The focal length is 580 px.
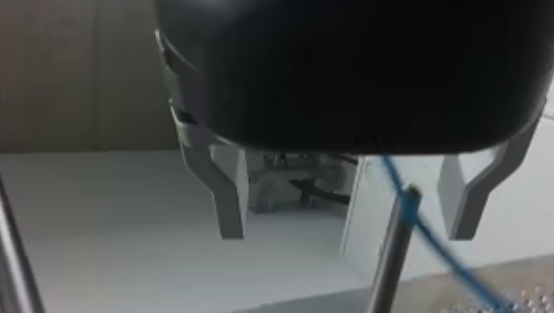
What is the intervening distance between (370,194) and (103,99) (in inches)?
48.89

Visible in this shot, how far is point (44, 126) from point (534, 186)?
6.063ft

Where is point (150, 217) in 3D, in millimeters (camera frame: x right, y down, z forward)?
(-442, 214, 2034)

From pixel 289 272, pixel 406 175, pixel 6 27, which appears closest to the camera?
pixel 406 175

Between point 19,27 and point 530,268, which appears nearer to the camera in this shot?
point 530,268

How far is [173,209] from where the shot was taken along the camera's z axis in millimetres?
2114

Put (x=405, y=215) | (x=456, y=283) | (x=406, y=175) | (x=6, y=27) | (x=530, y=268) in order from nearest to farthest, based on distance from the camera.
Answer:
1. (x=405, y=215)
2. (x=456, y=283)
3. (x=530, y=268)
4. (x=406, y=175)
5. (x=6, y=27)

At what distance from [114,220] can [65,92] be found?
64.9 centimetres

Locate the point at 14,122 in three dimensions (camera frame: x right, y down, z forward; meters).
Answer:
(-1.003, -0.127, 2.281)

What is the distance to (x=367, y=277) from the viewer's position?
176.4 centimetres

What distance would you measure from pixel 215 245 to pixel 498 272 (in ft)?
4.713

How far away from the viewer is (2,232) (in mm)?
518

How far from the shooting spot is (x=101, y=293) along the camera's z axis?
1.566 metres

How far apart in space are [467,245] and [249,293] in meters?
0.635

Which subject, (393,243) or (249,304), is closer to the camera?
(393,243)

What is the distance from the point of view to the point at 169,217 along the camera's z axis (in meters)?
2.055

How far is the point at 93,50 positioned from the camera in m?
2.310

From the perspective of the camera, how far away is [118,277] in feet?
5.414

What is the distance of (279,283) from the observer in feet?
5.671

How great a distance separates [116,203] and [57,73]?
0.583 m

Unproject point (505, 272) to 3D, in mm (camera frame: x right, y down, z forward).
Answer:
(220, 111, 541)

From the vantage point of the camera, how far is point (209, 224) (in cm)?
203.2
